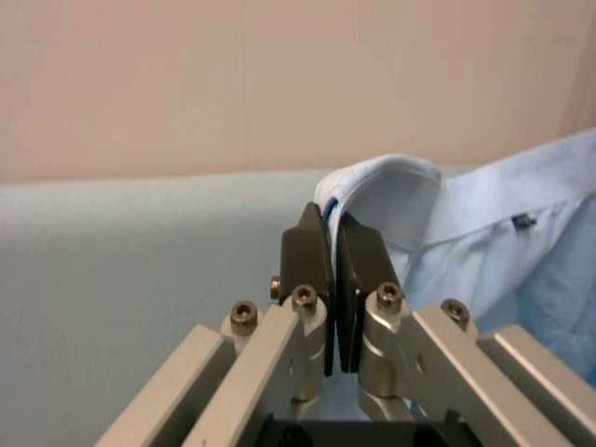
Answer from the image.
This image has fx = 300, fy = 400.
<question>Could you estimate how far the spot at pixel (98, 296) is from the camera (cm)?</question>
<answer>About 44.2 cm.</answer>
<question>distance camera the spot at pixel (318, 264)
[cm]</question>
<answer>About 10.7 cm.</answer>
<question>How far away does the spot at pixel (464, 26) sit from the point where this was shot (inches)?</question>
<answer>About 22.5 in.</answer>
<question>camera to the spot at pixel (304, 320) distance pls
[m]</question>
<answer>About 0.091 m.</answer>
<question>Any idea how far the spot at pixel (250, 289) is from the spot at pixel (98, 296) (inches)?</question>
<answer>About 8.8 in.</answer>
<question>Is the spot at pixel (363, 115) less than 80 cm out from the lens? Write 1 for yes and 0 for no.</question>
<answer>1</answer>
